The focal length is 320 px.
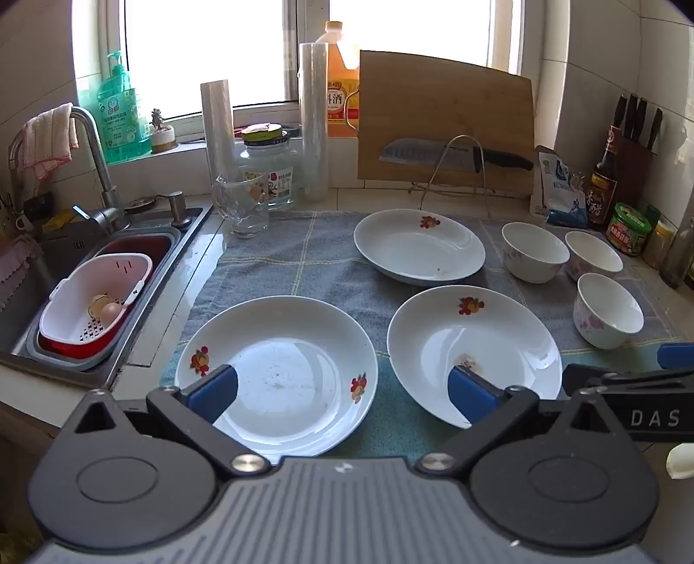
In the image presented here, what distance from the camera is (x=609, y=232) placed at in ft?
1.72

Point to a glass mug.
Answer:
[243, 208]

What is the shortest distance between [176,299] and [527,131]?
0.68 meters

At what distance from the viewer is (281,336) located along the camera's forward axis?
32.7 centimetres

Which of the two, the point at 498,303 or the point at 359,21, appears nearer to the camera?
the point at 498,303

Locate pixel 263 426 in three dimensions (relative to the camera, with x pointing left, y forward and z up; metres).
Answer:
(0.068, 0.252, -0.114)

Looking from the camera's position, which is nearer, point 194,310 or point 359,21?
point 194,310

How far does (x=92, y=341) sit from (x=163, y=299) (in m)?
0.12

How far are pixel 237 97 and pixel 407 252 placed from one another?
1.899ft

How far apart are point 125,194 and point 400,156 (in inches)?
25.01

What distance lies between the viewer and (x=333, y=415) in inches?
10.28

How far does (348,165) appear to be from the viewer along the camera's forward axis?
2.034ft

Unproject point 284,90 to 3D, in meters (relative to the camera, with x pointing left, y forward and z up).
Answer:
(0.139, 0.651, 0.473)

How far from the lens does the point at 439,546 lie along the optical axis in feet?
0.12

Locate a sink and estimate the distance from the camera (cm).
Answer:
(82,278), 44.7 cm

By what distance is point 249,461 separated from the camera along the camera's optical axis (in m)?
0.06

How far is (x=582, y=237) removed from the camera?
0.43m

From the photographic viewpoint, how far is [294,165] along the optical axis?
545 millimetres

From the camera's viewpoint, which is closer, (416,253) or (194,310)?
(194,310)
